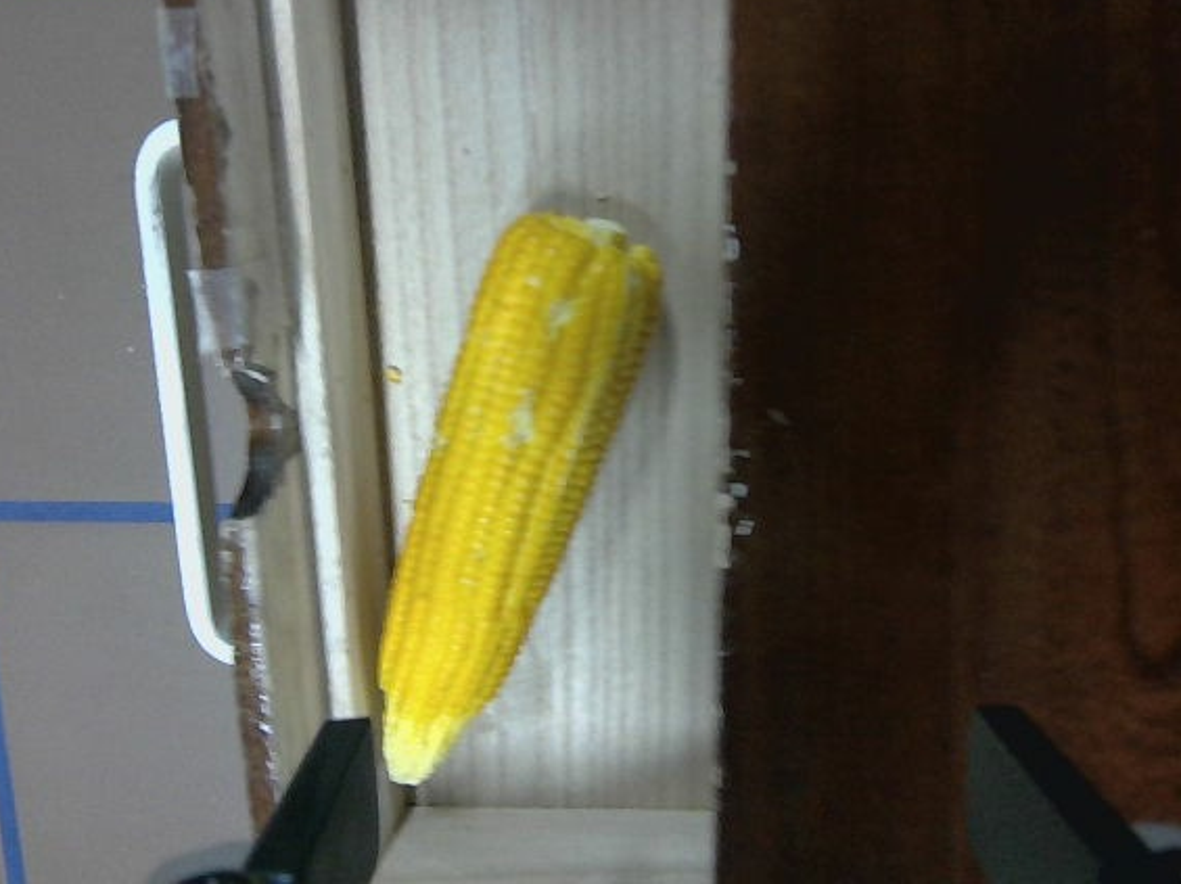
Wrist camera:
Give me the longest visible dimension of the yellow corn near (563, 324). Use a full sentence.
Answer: Along its longest axis, the yellow corn near (563, 324) measures 183 mm.
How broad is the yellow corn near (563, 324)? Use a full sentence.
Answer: The yellow corn near (563, 324) is roughly 44 mm across.
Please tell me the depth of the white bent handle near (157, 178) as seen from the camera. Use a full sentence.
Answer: The distance between the lens and the white bent handle near (157, 178) is 273 mm.
